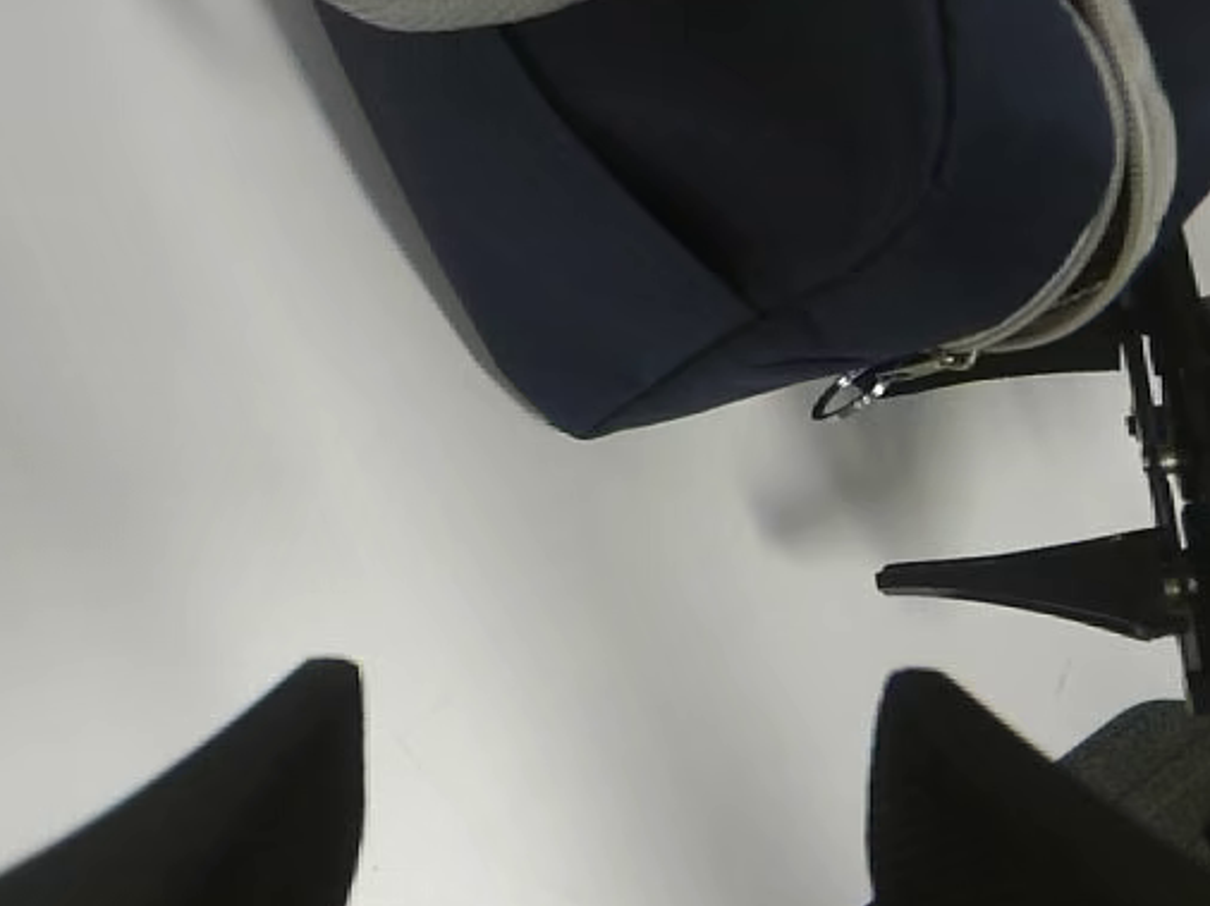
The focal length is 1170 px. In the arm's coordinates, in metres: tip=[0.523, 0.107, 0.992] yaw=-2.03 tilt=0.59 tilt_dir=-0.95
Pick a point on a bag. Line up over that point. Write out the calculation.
Bag: at (732, 182)
Where the gripper would land: (394, 734)
Error right in the image ~ 0.043 m
Error up in the image ~ 0.107 m
Image right, in the arm's axes = (cos(yaw), sin(yaw)) = (cos(-2.03), sin(-2.03)) = (-0.443, -0.896)
Image up, in the arm's axes = (-sin(yaw), cos(yaw)) = (0.896, -0.443)
Move = error right * image right + error up * image up = 0.043 * (-0.443, -0.896) + 0.107 * (0.896, -0.443) = (0.077, -0.086) m
Target = tip + move = (0.523, 0.107) + (0.077, -0.086) = (0.600, 0.021) m
Distance to move = sqrt(0.077**2 + (-0.086)**2) = 0.115 m
Lined up before moving (within 0.02 m)? 0.115 >= 0.02, so no
